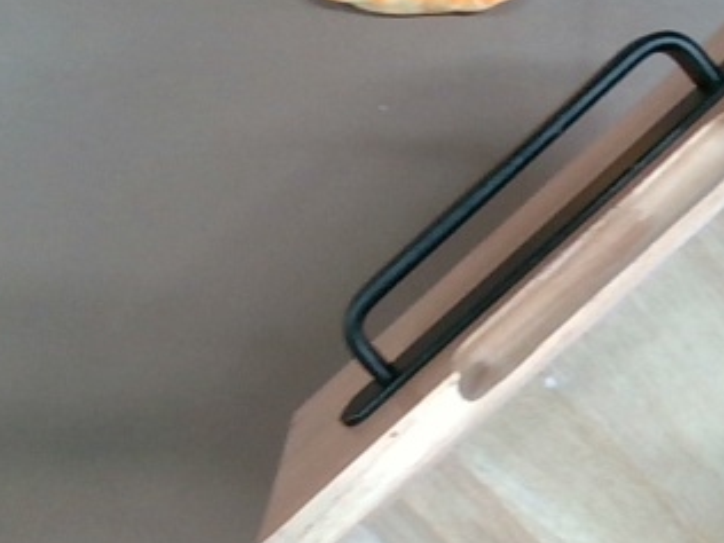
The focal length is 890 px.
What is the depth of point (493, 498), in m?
0.40
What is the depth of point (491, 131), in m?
0.57
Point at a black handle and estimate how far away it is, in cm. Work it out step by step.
Location: (713, 79)
Opposite edges: (357, 361), (701, 48)
Size in pixels = √((701 - 357)² + (361 - 48)²) = 465 px
Actual size ≈ 16.2 cm
Distance from the camera = focal length · actual size / size in pixels = 890 · 16.2 / 465 = 31.0 cm
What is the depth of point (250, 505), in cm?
60.6
